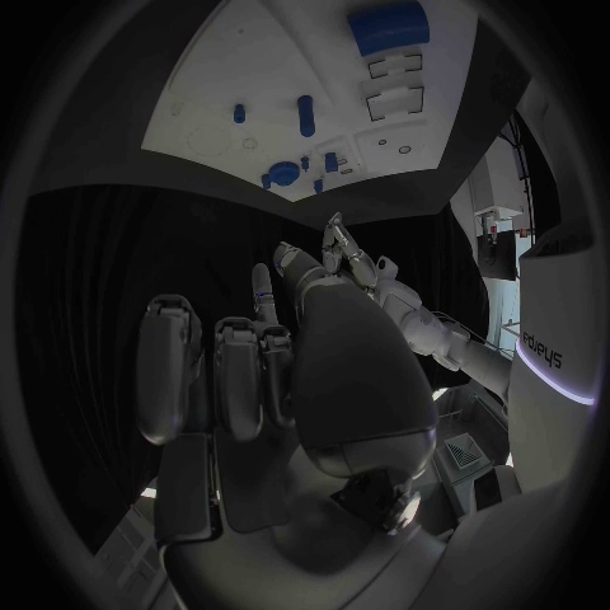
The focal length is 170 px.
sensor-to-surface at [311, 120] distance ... 0.142 m
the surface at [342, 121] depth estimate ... 0.184 m
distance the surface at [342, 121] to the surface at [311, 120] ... 0.080 m
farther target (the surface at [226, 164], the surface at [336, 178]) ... the surface at [336, 178]
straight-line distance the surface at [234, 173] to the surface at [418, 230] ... 1.218 m
